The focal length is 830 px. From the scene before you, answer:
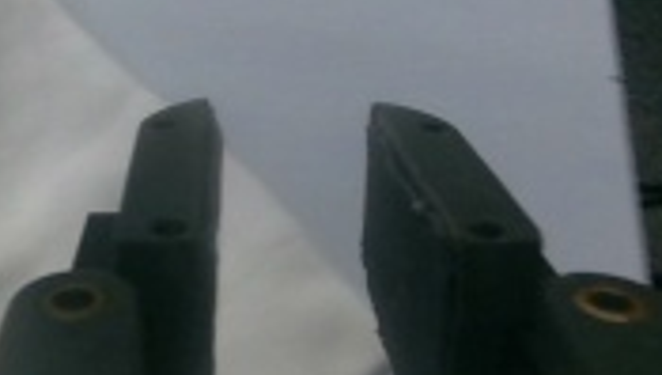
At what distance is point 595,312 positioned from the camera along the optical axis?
75mm

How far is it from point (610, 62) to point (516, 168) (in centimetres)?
5.2

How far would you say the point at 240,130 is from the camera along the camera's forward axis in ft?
0.661

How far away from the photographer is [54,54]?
0.654 ft

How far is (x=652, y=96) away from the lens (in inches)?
45.31

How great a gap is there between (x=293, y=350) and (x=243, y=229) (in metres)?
0.030

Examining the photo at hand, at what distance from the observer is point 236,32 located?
21.9 cm

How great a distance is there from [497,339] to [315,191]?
0.120 m

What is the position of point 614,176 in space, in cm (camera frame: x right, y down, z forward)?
(7.0, -0.3, 21.9)

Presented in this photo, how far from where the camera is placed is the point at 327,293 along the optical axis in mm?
180

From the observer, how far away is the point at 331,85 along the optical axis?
8.49 inches

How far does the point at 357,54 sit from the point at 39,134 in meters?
0.088

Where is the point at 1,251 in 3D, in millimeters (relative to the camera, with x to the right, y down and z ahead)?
(-71, 14, 170)

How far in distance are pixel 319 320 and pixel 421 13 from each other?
10.1 cm

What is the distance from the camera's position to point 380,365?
0.573 ft

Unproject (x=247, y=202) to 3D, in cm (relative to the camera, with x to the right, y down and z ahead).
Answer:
(-2.0, 0.3, 18.9)

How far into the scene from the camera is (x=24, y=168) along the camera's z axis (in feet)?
0.582
